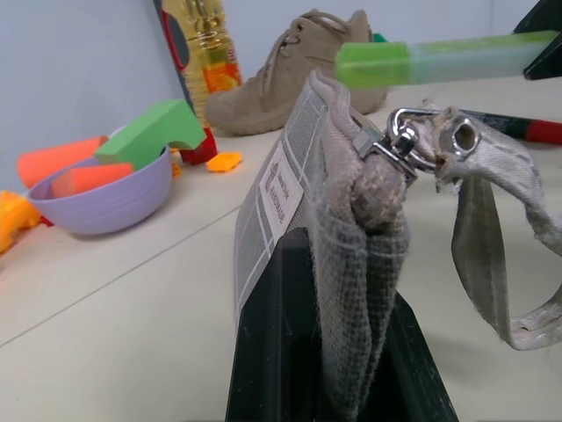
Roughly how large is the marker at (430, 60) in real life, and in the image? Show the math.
Actual size: about 9.6 cm
Edges: (335, 67), (539, 54)
Size in the image = sqrt((539 - 335)^2 + (67 - 54)^2) = 204 px
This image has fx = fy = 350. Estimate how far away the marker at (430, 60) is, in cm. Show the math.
Distance from the camera = focal length * actual size / size in the image = 350 * 9.6 / 204 = 16.5 cm
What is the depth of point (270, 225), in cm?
13.8
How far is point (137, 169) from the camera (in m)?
0.327
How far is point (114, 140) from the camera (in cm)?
34.2
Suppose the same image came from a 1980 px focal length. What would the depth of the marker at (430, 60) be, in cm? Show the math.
Distance from the camera = focal length * actual size / size in the image = 1980 * 9.6 / 204 = 93.2 cm
